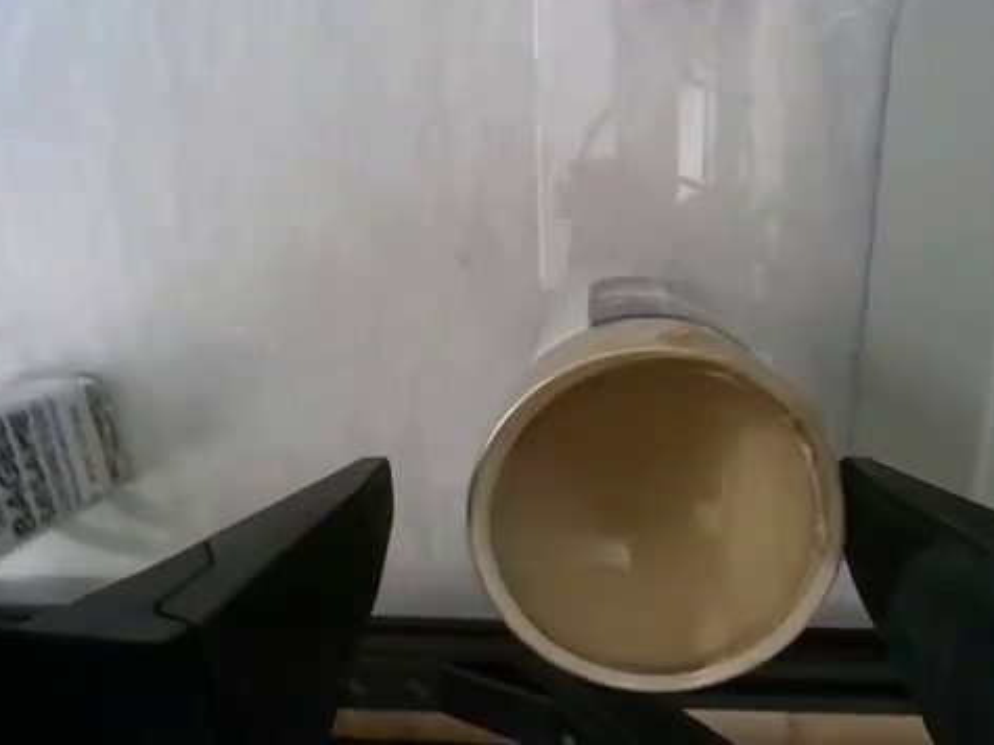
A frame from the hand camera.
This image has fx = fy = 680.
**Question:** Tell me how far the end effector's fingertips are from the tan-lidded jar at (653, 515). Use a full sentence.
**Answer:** The gap between the jaw tips and the tan-lidded jar at (653, 515) is about 0.9 cm.

